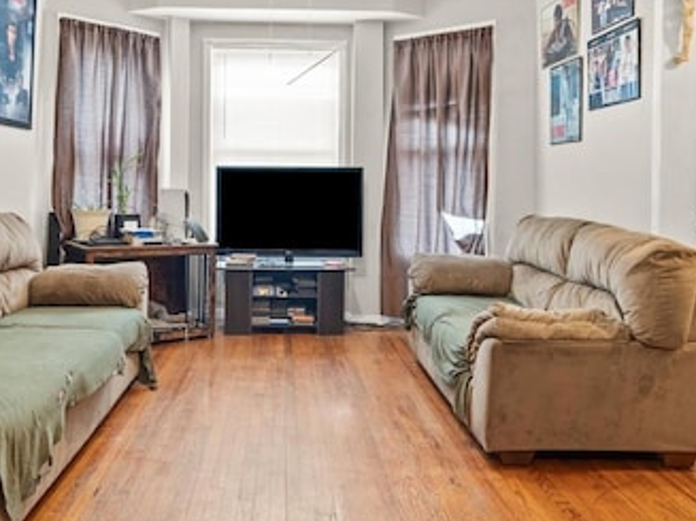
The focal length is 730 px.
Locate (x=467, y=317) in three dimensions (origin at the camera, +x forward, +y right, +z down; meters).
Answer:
(3.94, 0.61, 0.29)

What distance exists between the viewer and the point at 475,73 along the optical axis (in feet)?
18.2

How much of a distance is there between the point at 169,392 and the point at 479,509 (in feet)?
6.28

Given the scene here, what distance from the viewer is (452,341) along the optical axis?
3641 millimetres

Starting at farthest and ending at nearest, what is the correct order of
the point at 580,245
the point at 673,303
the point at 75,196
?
the point at 75,196, the point at 580,245, the point at 673,303

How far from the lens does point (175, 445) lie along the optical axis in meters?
3.26

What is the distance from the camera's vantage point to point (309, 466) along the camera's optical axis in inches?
122

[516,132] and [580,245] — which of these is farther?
[516,132]

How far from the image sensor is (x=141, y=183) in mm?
5551

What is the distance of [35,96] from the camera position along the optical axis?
186 inches

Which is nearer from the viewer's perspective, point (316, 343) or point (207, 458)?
point (207, 458)

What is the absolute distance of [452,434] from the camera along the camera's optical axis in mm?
3570

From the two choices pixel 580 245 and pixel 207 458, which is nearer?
pixel 207 458

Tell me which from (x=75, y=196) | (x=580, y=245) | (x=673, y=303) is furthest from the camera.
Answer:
(x=75, y=196)

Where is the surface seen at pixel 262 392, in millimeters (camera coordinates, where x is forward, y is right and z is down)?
(4089, -480, 718)

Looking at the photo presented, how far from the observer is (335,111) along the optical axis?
598cm

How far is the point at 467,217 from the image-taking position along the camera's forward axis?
18.5 ft

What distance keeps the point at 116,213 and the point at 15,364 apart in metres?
2.60

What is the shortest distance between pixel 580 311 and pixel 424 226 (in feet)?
8.85

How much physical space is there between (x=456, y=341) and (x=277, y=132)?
2.99 metres

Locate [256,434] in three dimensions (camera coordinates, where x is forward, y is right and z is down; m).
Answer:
(3.43, -0.43, 0.80)

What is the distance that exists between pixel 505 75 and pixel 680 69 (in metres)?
2.09

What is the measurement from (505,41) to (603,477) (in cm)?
336
